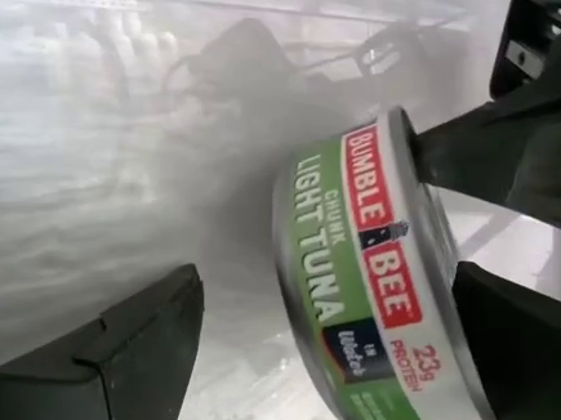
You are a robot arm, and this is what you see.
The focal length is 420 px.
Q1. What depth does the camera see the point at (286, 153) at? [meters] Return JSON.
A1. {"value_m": 0.130}

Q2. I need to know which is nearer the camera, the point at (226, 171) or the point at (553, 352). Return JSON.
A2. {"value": "point at (553, 352)"}

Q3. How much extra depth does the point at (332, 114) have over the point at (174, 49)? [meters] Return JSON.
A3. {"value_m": 0.044}

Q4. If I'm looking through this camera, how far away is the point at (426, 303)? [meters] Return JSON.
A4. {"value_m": 0.086}

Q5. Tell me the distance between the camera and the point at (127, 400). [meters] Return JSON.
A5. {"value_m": 0.068}

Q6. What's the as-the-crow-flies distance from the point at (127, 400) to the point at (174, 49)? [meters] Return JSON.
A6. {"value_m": 0.076}

